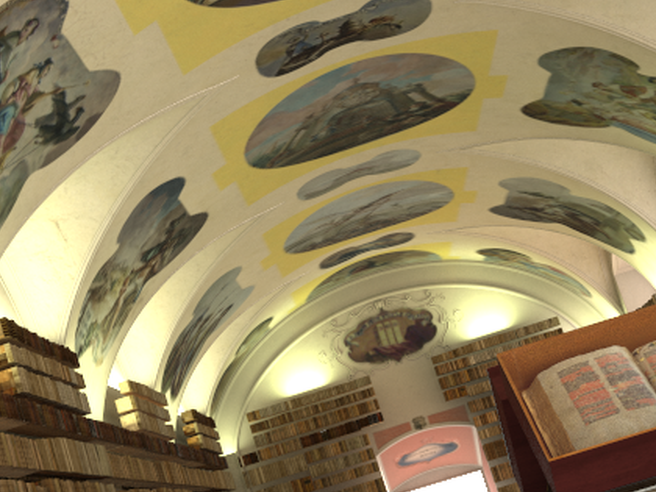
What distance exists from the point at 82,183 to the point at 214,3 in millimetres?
4113

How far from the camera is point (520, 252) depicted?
35.6 metres

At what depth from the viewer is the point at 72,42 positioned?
1417 cm

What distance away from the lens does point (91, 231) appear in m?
19.4

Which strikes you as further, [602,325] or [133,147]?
[133,147]

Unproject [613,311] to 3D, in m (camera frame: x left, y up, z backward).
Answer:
(-7.12, -1.66, -36.02)

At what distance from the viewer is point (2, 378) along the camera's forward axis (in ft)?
51.9

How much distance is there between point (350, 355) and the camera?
37.4 m

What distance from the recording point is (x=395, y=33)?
1918 cm

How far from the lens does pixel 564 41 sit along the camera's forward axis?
789 inches

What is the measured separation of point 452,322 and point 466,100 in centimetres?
1519

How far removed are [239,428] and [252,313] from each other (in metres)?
4.32

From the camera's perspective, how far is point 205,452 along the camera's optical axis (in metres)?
31.1

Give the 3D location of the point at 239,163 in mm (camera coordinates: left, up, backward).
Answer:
(1411, 1320, -22072)

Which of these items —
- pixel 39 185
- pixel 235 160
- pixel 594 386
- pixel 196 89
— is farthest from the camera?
pixel 235 160

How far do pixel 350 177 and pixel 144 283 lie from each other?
514 centimetres

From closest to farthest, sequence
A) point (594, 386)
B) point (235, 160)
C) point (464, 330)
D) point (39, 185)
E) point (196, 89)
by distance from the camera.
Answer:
point (594, 386)
point (39, 185)
point (196, 89)
point (235, 160)
point (464, 330)

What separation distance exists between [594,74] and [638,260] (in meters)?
10.1

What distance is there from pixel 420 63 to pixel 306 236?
31.9 feet

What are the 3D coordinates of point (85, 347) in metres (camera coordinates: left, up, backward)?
(3.78, -1.58, -21.31)

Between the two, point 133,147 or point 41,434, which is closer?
point 41,434

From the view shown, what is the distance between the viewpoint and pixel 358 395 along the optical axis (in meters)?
36.4

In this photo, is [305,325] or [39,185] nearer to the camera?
[39,185]
